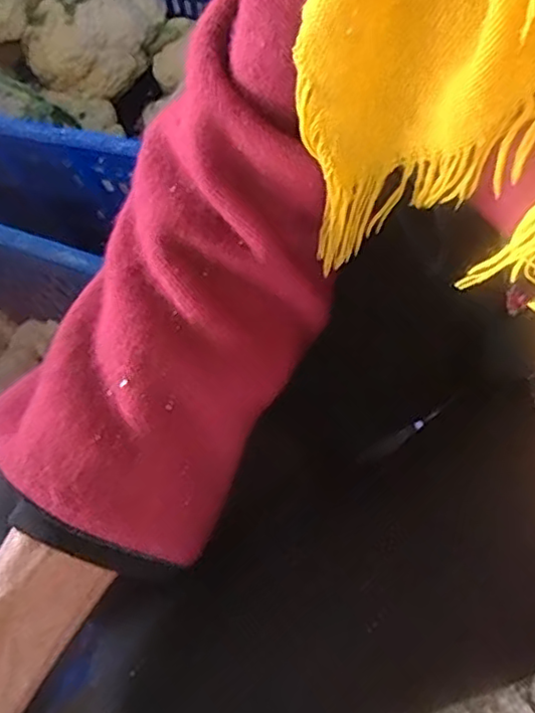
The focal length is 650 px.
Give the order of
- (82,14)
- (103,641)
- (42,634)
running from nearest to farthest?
(42,634), (103,641), (82,14)

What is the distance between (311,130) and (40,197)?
1.641 ft

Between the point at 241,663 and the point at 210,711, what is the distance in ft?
0.075

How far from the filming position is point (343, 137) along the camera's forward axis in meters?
0.233

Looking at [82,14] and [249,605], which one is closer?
[249,605]

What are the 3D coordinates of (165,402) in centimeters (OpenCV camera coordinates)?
(-4.2, 1.8, 27.2)

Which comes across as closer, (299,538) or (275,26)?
(275,26)

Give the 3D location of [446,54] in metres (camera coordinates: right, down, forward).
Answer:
(0.059, -0.100, 0.204)

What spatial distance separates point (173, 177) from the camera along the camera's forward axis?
0.964ft

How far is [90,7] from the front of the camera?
69.7 cm

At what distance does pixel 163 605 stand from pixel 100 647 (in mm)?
31

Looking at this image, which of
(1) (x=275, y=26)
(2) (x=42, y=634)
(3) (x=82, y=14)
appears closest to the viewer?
(1) (x=275, y=26)

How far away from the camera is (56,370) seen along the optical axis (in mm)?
281

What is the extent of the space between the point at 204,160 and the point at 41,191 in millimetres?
453

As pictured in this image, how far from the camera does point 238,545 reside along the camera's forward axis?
0.330 m

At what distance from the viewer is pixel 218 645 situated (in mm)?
317

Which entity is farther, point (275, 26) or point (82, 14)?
point (82, 14)

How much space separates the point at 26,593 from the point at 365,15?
0.795 feet

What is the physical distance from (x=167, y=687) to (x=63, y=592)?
7.5cm

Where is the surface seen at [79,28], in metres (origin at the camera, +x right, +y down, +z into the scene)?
(-0.211, -0.370, 0.700)

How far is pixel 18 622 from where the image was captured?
0.856ft

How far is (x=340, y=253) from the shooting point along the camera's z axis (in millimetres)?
281

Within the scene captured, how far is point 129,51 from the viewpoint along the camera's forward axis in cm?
73.0
